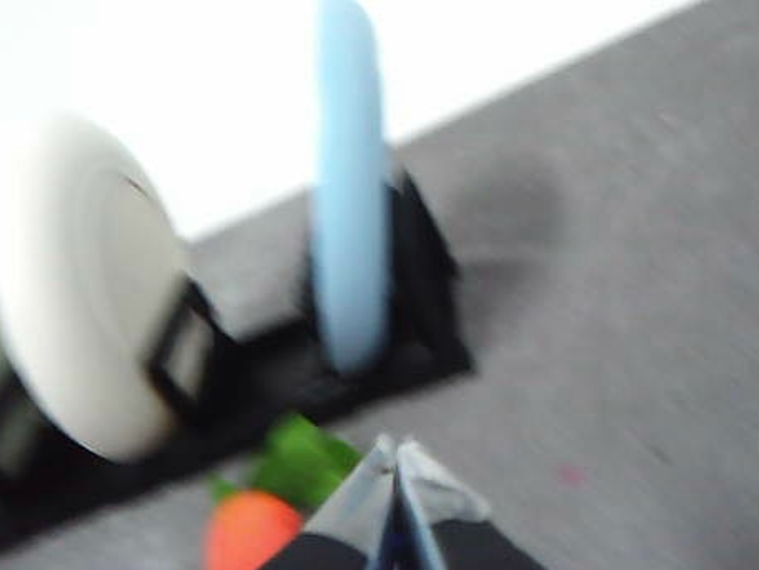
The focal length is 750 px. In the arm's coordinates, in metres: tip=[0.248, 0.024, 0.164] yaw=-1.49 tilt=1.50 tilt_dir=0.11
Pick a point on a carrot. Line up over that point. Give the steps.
Carrot: pixel (252, 535)
Where the gripper would land: below the picture
Error right in the picture ≈ -0.113 m
Error up in the picture ≈ 0.140 m
Picture right, in the arm's axes = (cos(yaw), sin(yaw)) = (cos(-1.49), sin(-1.49)) = (0.081, -0.997)
Picture up, in the arm's axes = (-sin(yaw), cos(yaw)) = (0.997, 0.081)
Move = error right × picture right + error up × picture up = -0.113 × (0.081, -0.997) + 0.140 × (0.997, 0.081) = (0.130, 0.124) m
New position = tip + move = (0.248, 0.024) + (0.130, 0.124) = (0.378, 0.148) m
Length of the move = √(0.130² + 0.124²) = 0.180 m
Lined up before the move (within 0.02 m)? 0.180 ≥ 0.02, so no
